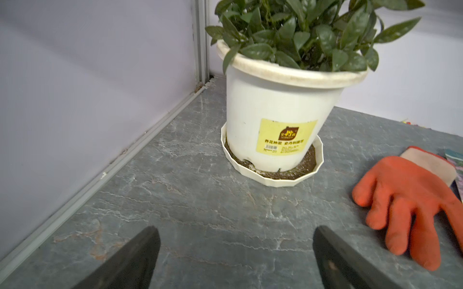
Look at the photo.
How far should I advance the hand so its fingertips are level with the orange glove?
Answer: About 11.5 centimeters along the axis.
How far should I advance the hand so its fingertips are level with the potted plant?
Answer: About 9.5 centimeters along the axis.
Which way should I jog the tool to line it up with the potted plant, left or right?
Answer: Right, that's it.
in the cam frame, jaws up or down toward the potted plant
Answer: Move up in the image.
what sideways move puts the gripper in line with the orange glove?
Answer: Looks like 22.7 centimeters to the right.
